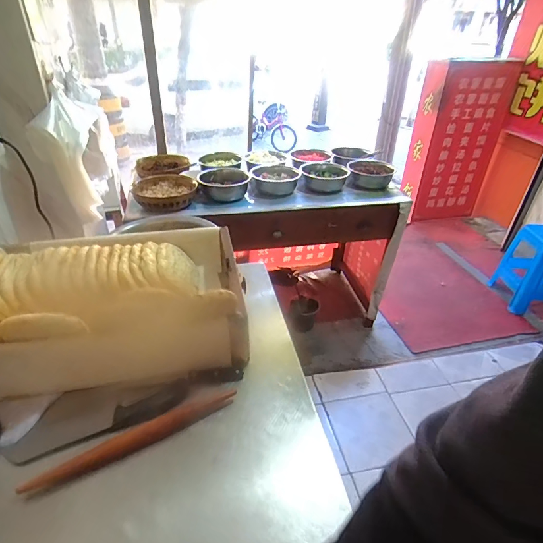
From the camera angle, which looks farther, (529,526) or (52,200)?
(52,200)

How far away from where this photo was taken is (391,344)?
2008mm

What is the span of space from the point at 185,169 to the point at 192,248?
104.9cm

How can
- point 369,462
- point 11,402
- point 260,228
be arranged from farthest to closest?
point 260,228 > point 369,462 > point 11,402

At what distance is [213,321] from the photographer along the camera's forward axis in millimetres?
633

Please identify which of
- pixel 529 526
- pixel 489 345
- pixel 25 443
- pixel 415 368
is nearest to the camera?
pixel 529 526

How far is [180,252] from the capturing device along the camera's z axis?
2.903 ft

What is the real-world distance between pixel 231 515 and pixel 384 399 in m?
1.306

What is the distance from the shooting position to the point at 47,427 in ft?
1.887

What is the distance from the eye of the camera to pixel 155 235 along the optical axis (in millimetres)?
870

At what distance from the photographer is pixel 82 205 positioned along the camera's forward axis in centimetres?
100.5

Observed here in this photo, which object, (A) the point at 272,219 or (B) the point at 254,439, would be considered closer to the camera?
(B) the point at 254,439

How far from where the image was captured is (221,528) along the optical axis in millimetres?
481

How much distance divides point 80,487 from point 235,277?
0.412 metres

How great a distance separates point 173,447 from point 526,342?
2.143 metres

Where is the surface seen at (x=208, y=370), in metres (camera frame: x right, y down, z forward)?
(-0.112, 0.176, 0.669)

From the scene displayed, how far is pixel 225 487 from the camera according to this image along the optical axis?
0.521m

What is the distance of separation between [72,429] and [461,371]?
1.782 metres

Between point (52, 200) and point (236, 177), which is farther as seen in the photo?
point (236, 177)

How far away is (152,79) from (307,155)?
79.8 centimetres

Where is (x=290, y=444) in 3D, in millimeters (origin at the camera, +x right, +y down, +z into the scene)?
(29, 269, 582)

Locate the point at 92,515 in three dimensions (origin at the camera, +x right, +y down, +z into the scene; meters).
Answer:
(-0.232, 0.317, 0.487)

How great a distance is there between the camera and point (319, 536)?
47.8 cm
